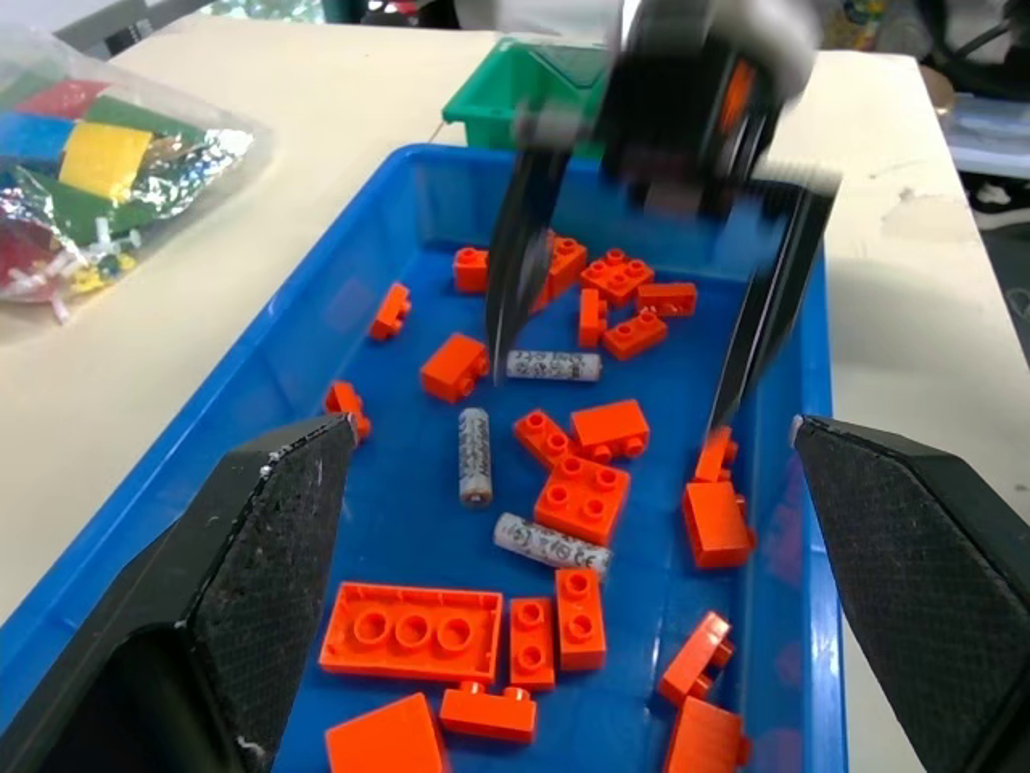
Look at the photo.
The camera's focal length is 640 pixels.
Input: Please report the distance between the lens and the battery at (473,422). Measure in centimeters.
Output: Roughly 28.2 cm.
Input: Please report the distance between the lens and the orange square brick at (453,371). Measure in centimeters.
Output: Roughly 30.4 cm.
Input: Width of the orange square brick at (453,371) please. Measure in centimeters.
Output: Roughly 2.4 cm.
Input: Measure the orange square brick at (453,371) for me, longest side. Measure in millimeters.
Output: Roughly 34 mm.
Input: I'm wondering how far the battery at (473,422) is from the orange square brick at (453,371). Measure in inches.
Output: Roughly 1.4 in.
